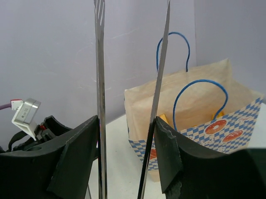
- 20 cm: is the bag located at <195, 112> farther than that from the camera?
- Yes
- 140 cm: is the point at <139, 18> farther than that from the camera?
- No
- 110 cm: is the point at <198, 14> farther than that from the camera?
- No
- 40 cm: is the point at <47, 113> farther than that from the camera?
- Yes
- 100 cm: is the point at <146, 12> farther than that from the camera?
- No
